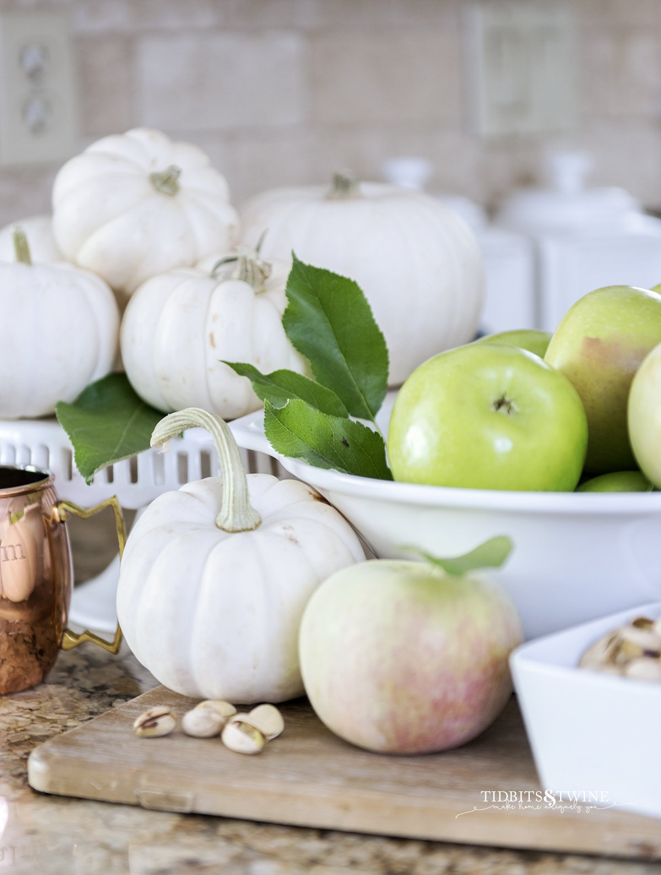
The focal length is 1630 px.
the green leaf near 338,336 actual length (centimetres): 7.4
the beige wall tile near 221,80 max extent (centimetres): 16.4
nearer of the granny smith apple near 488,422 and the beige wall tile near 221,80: granny smith apple
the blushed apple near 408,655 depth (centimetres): 52.5
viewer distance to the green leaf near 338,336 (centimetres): 67.6
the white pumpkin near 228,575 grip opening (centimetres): 9.5
